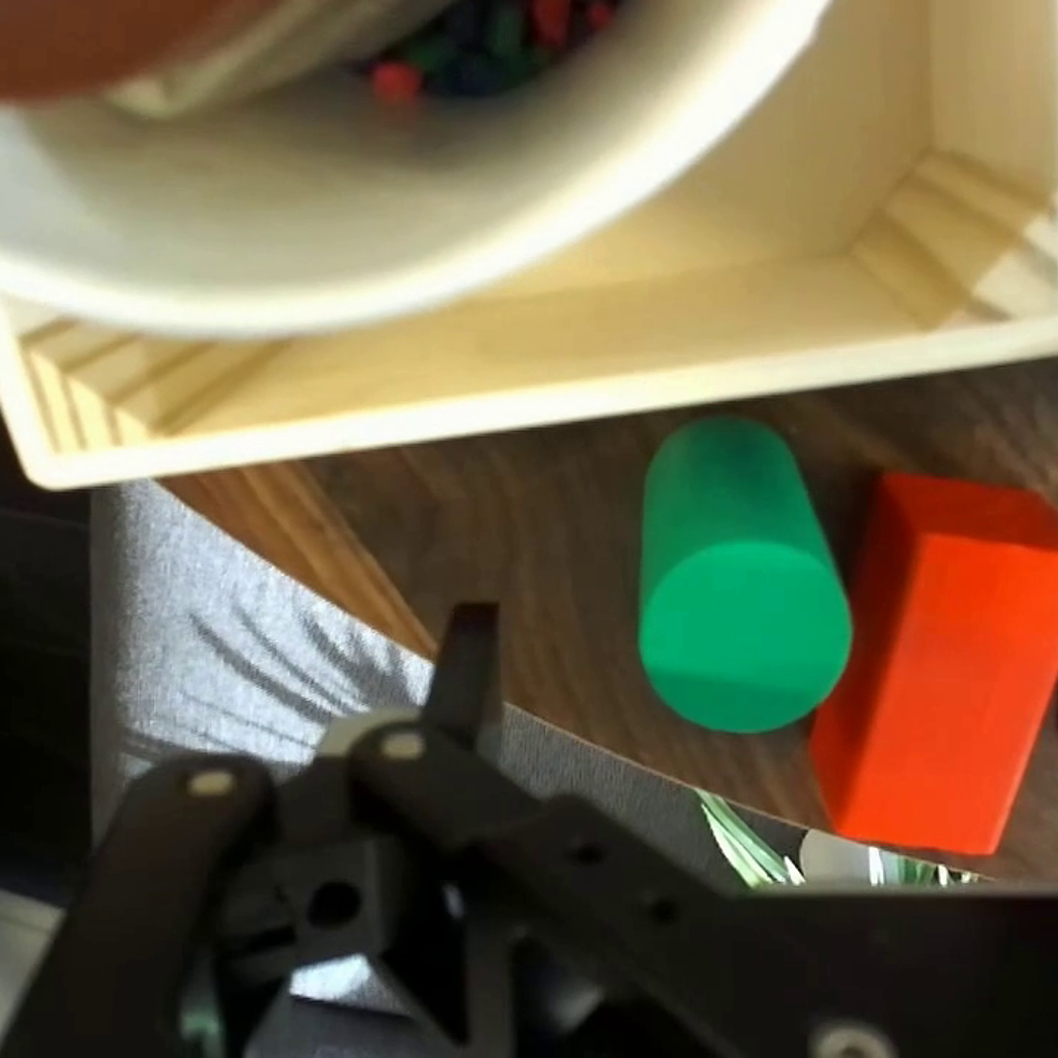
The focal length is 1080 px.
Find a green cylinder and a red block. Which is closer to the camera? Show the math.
Green cylinder: pixel (744, 632), depth ~ 14.2 cm
Red block: pixel (961, 660), depth ~ 17.3 cm
Comparison: 14.2 < 17.3
Answer: green cylinder
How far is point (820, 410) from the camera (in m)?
0.191
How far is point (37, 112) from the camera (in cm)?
8.8
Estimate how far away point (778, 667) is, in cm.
14.4
